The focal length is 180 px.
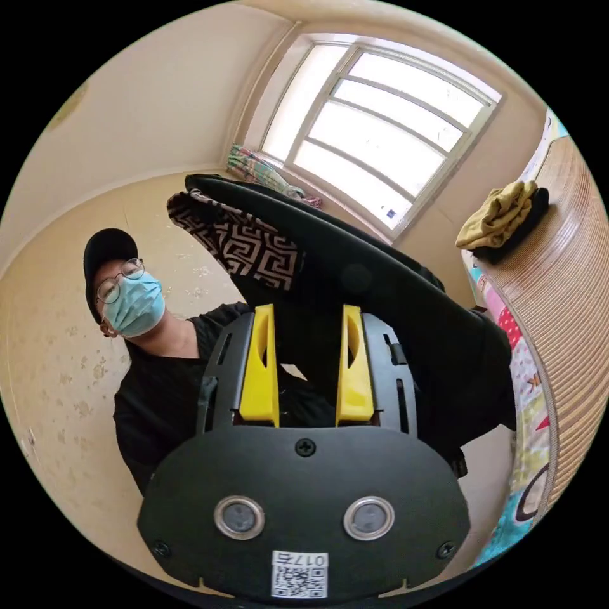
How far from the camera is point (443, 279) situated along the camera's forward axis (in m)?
1.435

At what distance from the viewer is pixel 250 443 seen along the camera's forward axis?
4.5 cm

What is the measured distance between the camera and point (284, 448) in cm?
4.4

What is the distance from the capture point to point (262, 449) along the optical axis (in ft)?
0.144

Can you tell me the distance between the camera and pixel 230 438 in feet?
0.150
